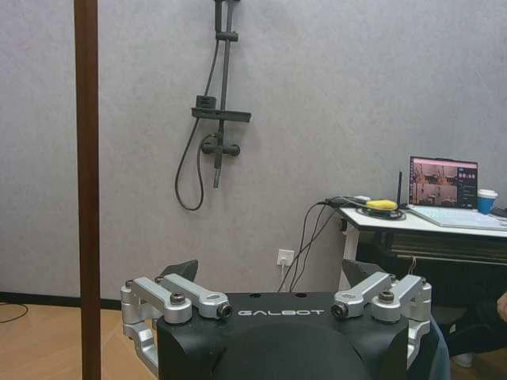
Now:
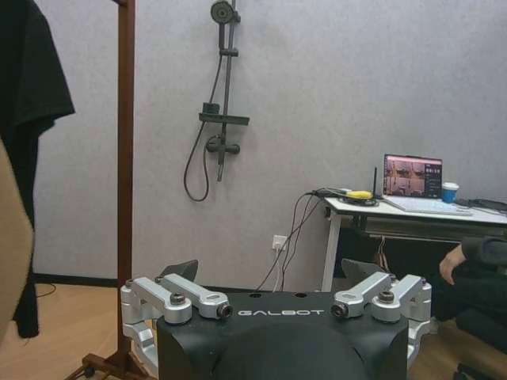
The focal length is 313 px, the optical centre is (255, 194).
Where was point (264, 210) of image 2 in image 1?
[268, 221]
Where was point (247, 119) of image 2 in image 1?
[248, 115]
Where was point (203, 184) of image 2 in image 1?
[197, 191]
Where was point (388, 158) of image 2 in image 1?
[414, 161]
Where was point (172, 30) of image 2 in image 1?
[160, 11]
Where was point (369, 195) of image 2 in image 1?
[393, 205]
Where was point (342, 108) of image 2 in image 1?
[359, 102]
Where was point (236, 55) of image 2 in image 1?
[235, 39]
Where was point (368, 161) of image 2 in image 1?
[390, 164]
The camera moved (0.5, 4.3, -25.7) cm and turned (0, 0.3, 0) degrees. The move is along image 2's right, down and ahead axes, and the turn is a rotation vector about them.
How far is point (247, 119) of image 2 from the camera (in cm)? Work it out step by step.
In image 1: (248, 115)
Lens distortion: small
Corrected for the turn = (248, 115) rotated by (0, -0.3, 0) degrees = (246, 115)
Disparity in y = 115 − 119 = -4 px, too small to triangulate
Estimated depth ≈ 171.3 cm
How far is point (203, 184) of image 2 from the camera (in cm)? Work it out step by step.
In image 1: (197, 191)
Lens distortion: small
Corrected for the turn = (197, 191) rotated by (0, -0.3, 0) degrees = (195, 191)
Disparity in x = 195 − 203 = -8 px, too small to triangulate
Estimated depth ≈ 187.3 cm
